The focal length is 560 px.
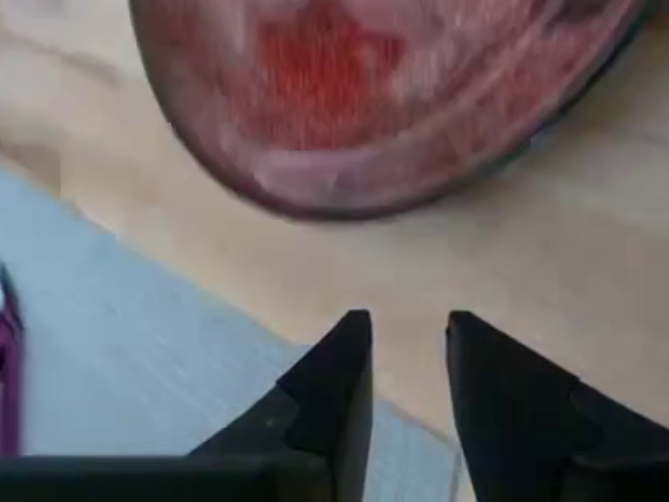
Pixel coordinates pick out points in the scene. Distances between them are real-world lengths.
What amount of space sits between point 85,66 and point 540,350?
0.273 metres

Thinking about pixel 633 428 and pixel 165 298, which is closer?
pixel 633 428

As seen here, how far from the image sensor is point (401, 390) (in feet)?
0.615

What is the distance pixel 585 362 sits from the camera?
0.145m

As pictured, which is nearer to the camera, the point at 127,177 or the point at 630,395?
the point at 630,395

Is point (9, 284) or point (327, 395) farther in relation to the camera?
point (9, 284)

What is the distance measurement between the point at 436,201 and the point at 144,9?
15.0 cm

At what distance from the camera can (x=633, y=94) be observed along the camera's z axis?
129 mm

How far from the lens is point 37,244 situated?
377mm

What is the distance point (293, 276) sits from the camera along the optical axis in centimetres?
21.6

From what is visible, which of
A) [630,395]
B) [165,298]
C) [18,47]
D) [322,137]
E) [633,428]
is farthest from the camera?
[18,47]

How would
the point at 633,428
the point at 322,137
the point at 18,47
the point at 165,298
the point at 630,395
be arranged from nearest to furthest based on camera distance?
1. the point at 633,428
2. the point at 630,395
3. the point at 322,137
4. the point at 165,298
5. the point at 18,47

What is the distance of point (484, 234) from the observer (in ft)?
0.524

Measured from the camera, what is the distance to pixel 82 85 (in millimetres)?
309

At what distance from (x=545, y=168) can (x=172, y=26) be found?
0.504ft

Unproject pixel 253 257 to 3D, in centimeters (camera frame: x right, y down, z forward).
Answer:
(-3.3, 0.2, 23.0)

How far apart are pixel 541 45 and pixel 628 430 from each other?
0.100 m

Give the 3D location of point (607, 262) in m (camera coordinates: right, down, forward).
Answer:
(0.069, 0.003, 0.138)

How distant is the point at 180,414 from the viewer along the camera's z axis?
283 millimetres

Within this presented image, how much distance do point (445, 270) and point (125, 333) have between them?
8.17 inches

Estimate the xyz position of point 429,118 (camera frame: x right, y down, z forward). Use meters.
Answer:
(0.027, -0.037, 0.155)

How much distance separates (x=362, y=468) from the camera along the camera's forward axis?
0.084 m

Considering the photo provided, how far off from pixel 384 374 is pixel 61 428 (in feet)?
0.963
